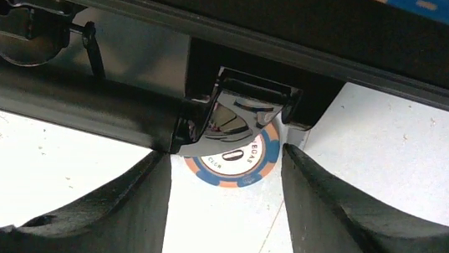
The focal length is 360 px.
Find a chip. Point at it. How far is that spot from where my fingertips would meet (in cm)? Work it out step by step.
Where the fingertips would meet: at (225, 152), depth ≈ 14.9 cm
Chip: at (237, 167), depth ≈ 15.5 cm
Ahead = object depth - fingertip depth = 15.5 - 14.9 = 0.6 cm
Right of the fingertips ≈ 0.5 cm
Down from the fingertips ≈ 0.8 cm
Total distance = √(ahead² + right² + down²) = √(0.6² + 0.5² + 0.8²) = 1.1 cm
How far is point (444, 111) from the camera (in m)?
0.139
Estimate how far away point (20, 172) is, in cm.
15.9
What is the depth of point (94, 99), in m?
0.117
